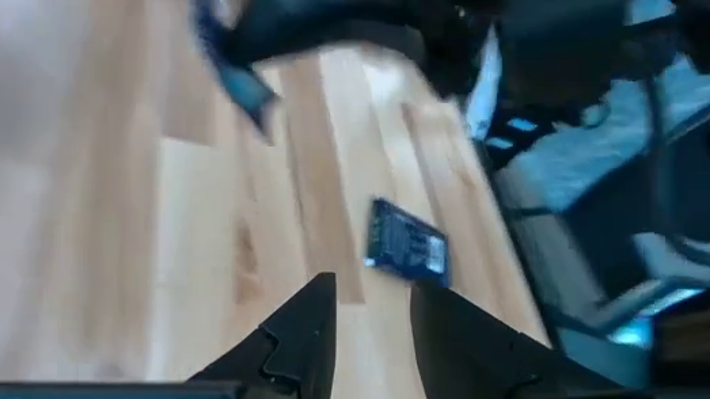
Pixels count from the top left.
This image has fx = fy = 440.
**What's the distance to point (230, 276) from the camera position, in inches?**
9.5 inches

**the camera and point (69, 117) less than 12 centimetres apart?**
No

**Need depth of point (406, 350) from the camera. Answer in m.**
0.282 metres

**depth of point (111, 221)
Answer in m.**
0.221 metres

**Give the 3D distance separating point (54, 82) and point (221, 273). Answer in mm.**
145 millimetres

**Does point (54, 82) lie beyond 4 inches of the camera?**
Yes

